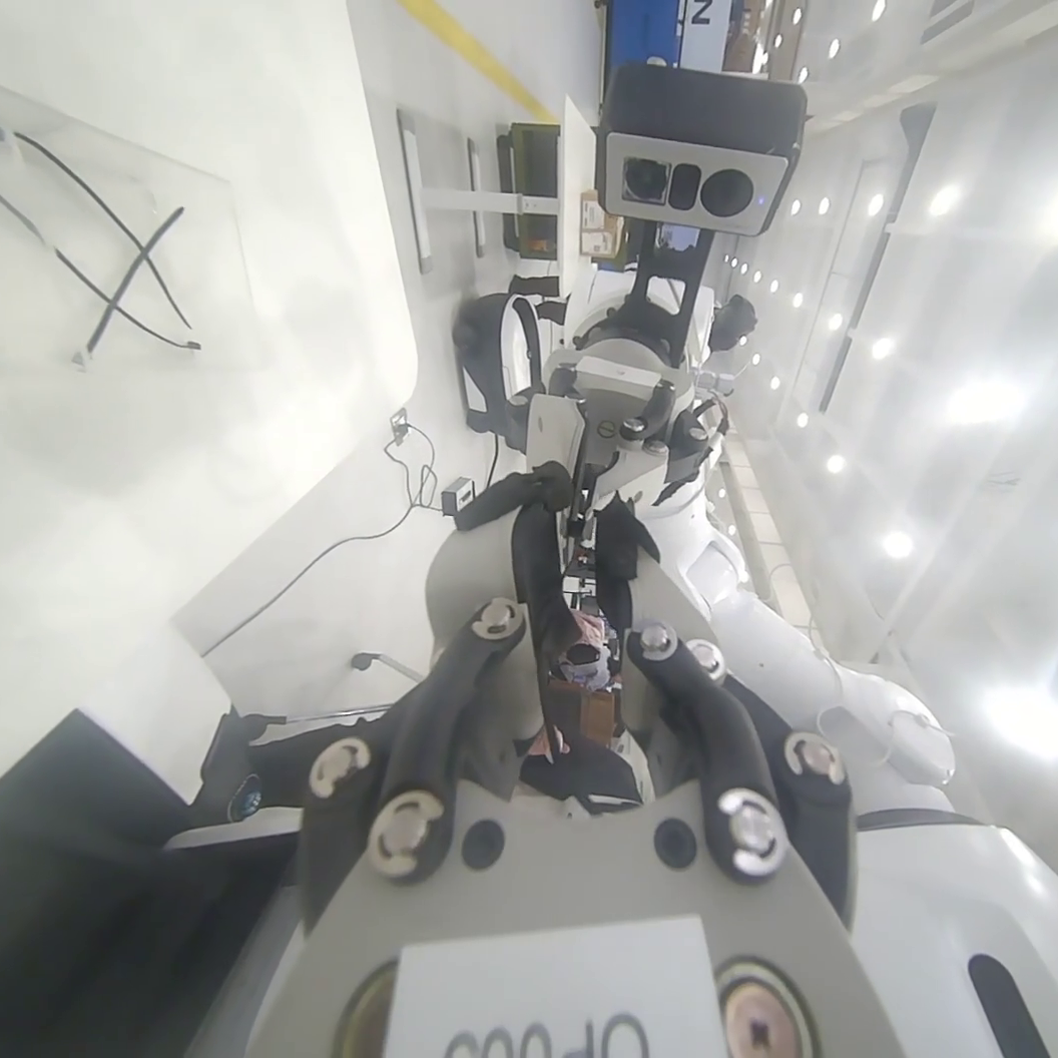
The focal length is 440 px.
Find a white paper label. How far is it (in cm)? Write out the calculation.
Location: (631, 990)
Edge pixels: (392, 1007), (713, 985)
Apparent span = sqrt((713 - 392)^2 + (1007 - 985)^2) = 322 px
Actual span: about 3.4 cm
Distance = focal length * actual span / apparent span = 440 * 3.4 / 322 = 4.6 cm
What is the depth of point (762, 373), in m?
6.311
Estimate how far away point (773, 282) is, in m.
6.163
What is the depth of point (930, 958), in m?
0.296
